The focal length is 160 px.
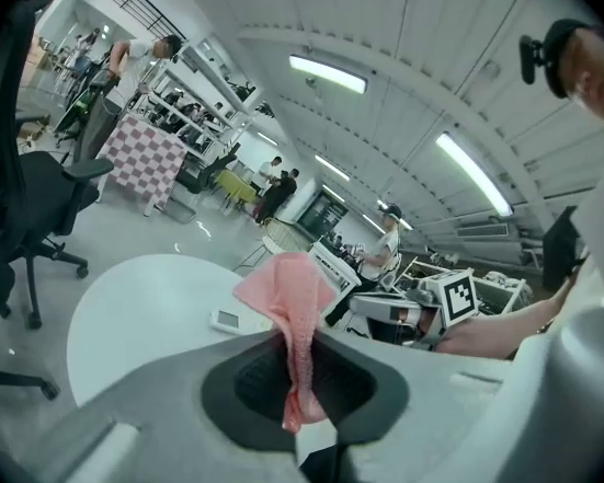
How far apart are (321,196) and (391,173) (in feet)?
6.375

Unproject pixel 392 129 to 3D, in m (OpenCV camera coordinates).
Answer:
(1.491, -1.846, 2.244)

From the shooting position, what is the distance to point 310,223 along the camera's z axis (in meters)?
4.653

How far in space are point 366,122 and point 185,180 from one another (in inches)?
117.76

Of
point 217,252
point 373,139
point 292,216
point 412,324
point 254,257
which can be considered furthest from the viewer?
point 292,216

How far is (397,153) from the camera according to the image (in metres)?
2.683

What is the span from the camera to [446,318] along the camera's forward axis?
0.171m

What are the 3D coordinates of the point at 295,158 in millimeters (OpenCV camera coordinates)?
(-191, -2494, 4672)

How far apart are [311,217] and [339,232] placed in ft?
2.898

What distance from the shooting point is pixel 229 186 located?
3272mm

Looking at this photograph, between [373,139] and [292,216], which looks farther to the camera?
[292,216]

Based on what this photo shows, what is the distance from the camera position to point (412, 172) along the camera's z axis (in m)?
2.776

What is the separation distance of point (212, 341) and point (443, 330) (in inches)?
14.95

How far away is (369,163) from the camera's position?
3.602 m

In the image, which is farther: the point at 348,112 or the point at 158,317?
the point at 348,112

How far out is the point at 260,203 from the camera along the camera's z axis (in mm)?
4044

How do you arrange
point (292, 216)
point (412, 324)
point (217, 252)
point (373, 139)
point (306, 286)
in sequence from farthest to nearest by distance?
point (292, 216) → point (373, 139) → point (217, 252) → point (412, 324) → point (306, 286)

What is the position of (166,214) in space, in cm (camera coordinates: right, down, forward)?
(-154.6, -32.4, 156.6)

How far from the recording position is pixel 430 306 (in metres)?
0.187

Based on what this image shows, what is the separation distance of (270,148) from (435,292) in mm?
5494

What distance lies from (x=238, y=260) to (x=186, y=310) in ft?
5.836

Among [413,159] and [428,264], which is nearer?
[413,159]

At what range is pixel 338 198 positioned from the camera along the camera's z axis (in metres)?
4.536
